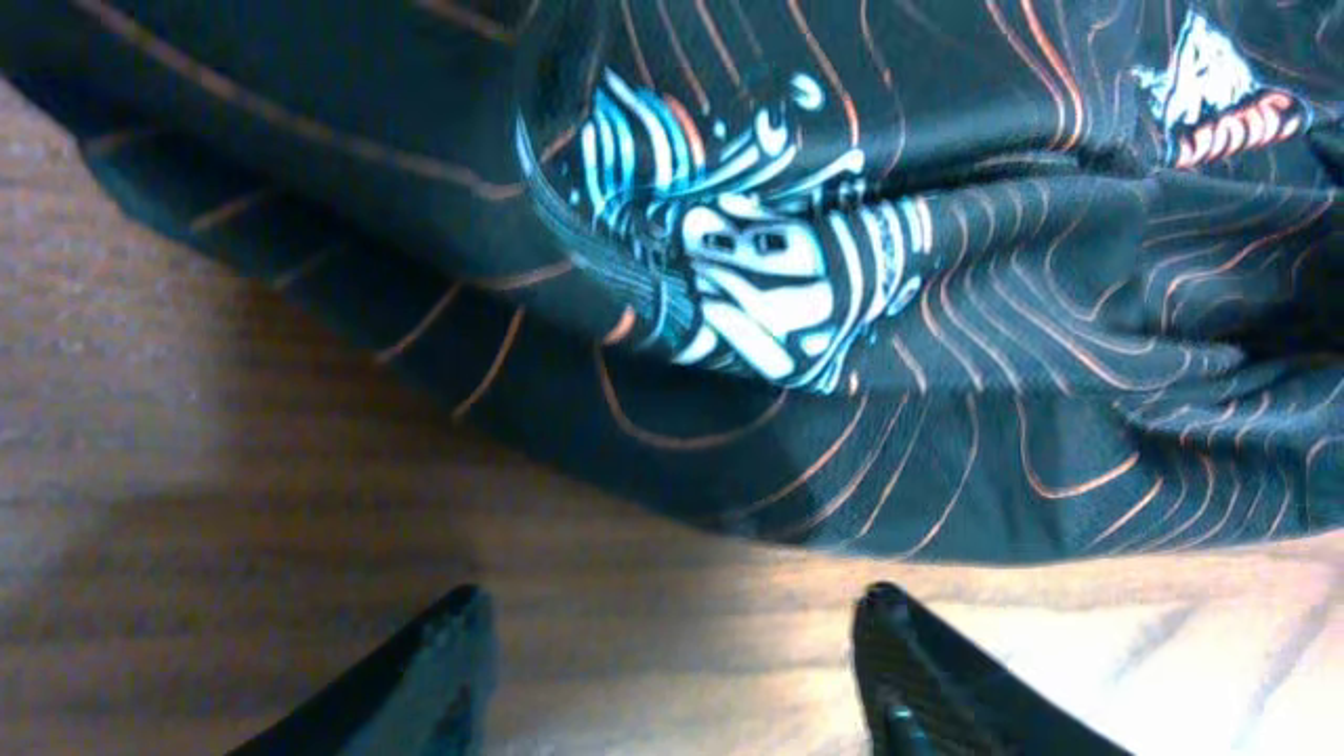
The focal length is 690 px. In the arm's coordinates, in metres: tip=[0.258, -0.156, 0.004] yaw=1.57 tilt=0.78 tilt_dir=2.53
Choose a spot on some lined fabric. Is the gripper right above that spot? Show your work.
Lined fabric: pixel (836, 269)
Going straight down, the gripper lands at: (617, 601)
Error right in the image ≈ 0.021 m
Error up in the image ≈ 0.051 m
Image right, in the arm's axes = (cos(yaw), sin(yaw)) = (cos(1.57), sin(1.57)) = (0.001, 1.000)
Image up, in the arm's axes = (-sin(yaw), cos(yaw)) = (-1.000, 0.001)
Move = error right · image right + error up · image up = 0.021 · (0.001, 1.000) + 0.051 · (-1.000, 0.001) = (-0.051, 0.021) m
Target = tip + move = (0.258, -0.156) + (-0.051, 0.021) = (0.207, -0.135) m
Length of the move = √((-0.051)² + 0.021²) = 0.055 m
Lined up (within 0.02 m)? 0.055 ≥ 0.02, so no
